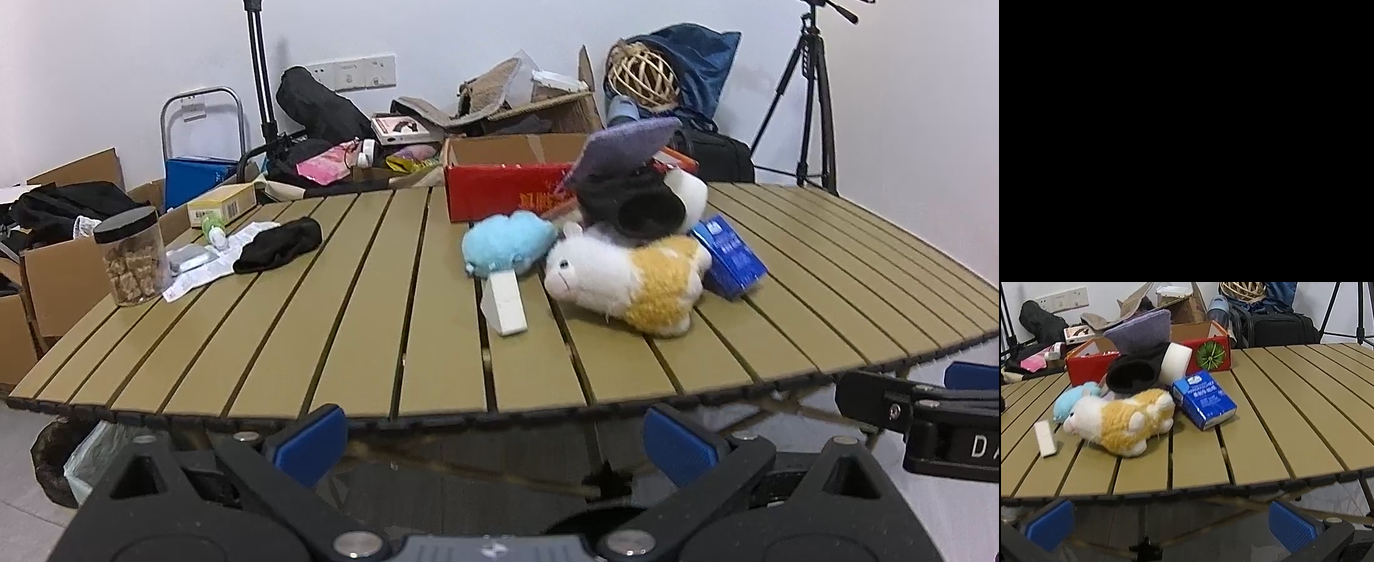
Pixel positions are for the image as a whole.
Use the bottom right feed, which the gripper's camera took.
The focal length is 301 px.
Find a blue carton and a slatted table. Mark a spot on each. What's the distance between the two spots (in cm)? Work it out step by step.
Blue carton: at (1204, 399), depth ~ 37.5 cm
Slatted table: at (1313, 414), depth ~ 37.6 cm
Difference in the image plane ~ 15.2 cm
Depth difference = 37.6 - 37.5 = 0.1 cm
Straight-line distance = sqrt(difference in the image plane**2 + depth difference**2) = sqrt(15.2**2 + 0.1**2) = 15.2 cm
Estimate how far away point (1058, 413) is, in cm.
44.1
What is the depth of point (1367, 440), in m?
0.298
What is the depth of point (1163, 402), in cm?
35.0
